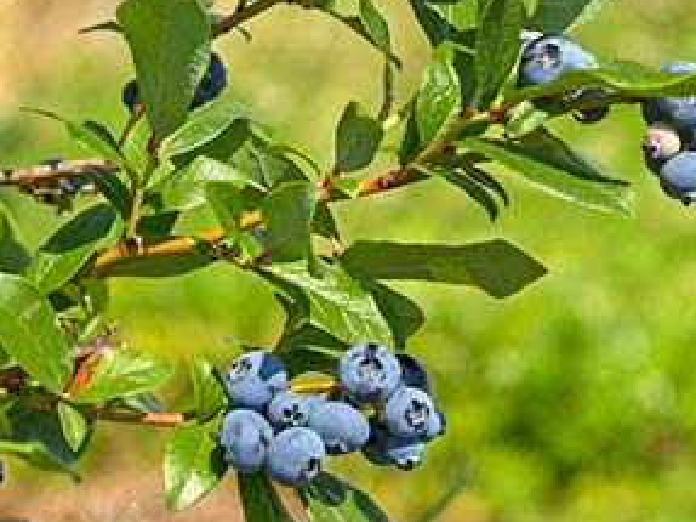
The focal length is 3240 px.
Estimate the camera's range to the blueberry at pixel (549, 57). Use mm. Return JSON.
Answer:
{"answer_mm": 738}
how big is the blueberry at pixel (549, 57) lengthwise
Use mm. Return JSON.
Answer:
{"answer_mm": 16}
